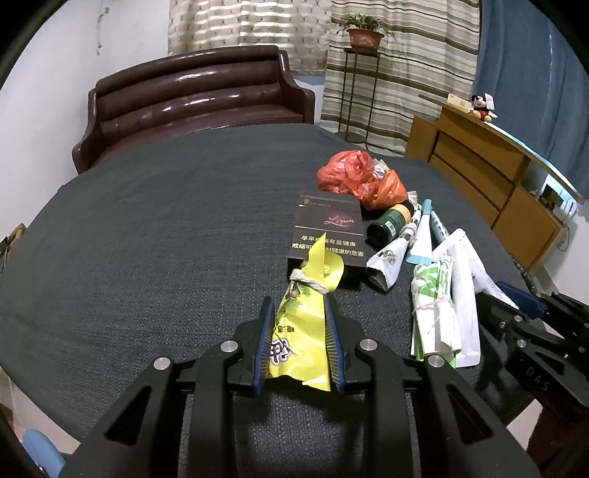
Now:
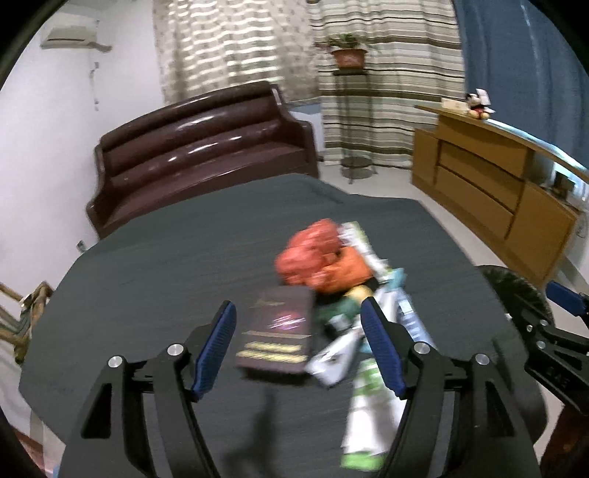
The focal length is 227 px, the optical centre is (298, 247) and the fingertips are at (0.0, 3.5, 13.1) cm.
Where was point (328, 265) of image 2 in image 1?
[369, 182]
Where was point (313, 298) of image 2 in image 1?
[359, 207]
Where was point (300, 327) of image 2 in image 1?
[353, 226]
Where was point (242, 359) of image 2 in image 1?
[297, 250]
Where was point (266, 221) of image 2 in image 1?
[288, 151]
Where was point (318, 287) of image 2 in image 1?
[364, 198]
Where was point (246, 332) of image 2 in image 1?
[298, 226]
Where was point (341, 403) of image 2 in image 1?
[399, 308]
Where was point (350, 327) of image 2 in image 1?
[397, 236]
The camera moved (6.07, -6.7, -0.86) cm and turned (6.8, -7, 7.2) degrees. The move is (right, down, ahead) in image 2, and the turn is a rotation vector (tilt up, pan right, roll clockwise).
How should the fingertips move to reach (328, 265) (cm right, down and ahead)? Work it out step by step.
In image 1: (369, 182)
Lens distortion: too large to triangulate
Estimated depth ≈ 21.2 cm
Right of the camera = (x - centre x) × depth / focal length = (328 - 298) × 21.2 / 227 = 2.8 cm
Down from the camera = (y - centre y) × depth / focal length = (265 - 247) × 21.2 / 227 = 1.7 cm
From the fingertips = (right, down, depth) - fingertips = (2.8, 1.7, 21.2) - (0.0, 3.5, 13.1) = (2.8, -1.8, 8.1) cm
Between the fingers? no
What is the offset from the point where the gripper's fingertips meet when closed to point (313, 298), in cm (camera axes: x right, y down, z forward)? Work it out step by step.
In image 1: (359, 207)
Lens distortion: small
Corrected for the turn = (359, 207) rotated by (-6.8, 7, -7.2) degrees = (385, 224)
Parallax in y = 224 - 298 = -74 px
Pixels from centre = 224 - 247 = -23 px
Depth = (focal length × move down - pixels from centre × move ahead) / parallax = (227 × (-6.7) - (-23) × (-0.86)) / (-74) = (-1520.9 - 19.78) / (-74) = -1540.68 / (-74) = 20.8 cm
Right of the camera = (x - centre x) × depth / focal length = (313 - 298) × 20.8 / 227 = 1.4 cm
Down from the camera = (y - centre y) × depth / focal length = (298 - 247) × 20.8 / 227 = 4.7 cm
From the fingertips = (right, down, depth) - fingertips = (1.4, 4.7, 20.8) - (0.0, 3.5, 13.1) = (1.4, 1.2, 7.7) cm
Between the fingers? no
